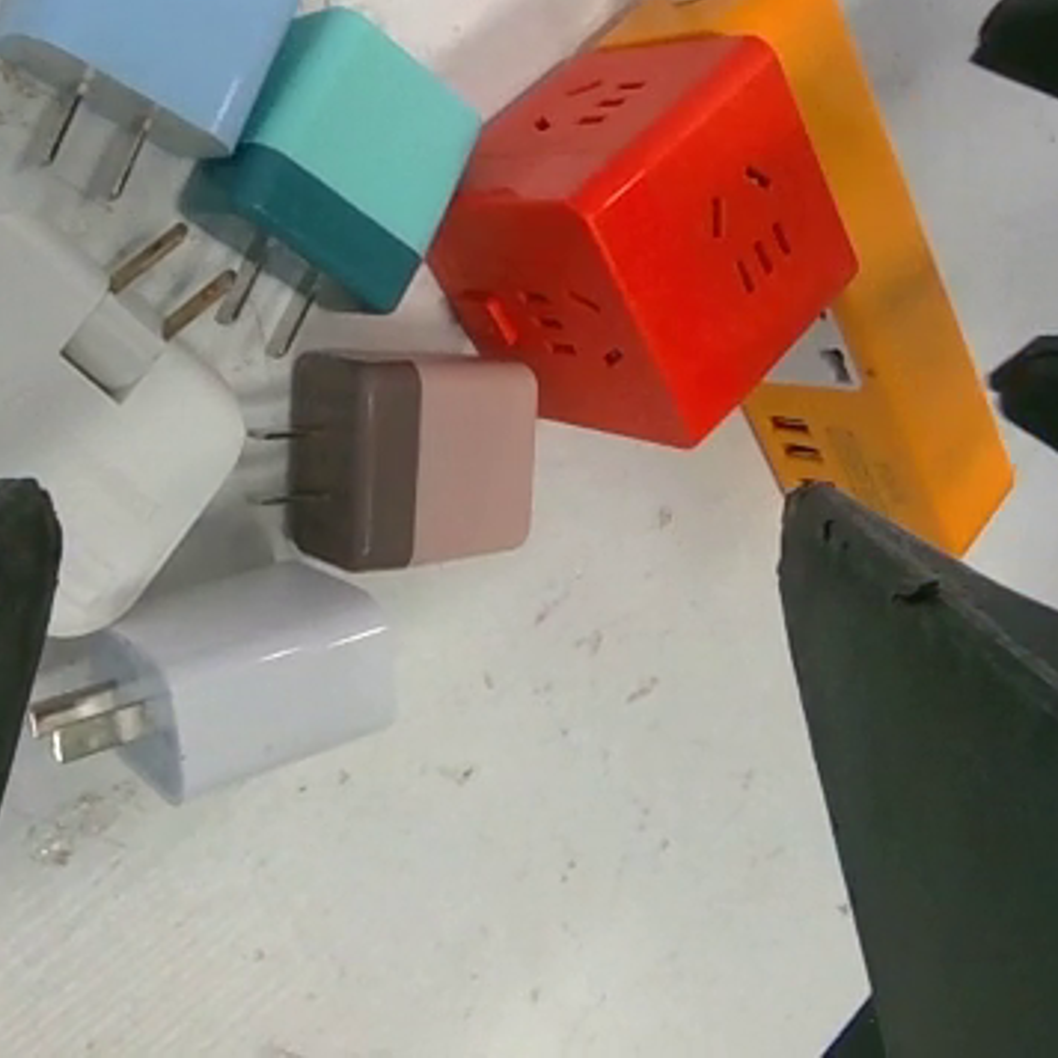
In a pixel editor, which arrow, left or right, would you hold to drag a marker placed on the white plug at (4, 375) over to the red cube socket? right
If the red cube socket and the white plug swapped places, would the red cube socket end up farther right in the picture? no
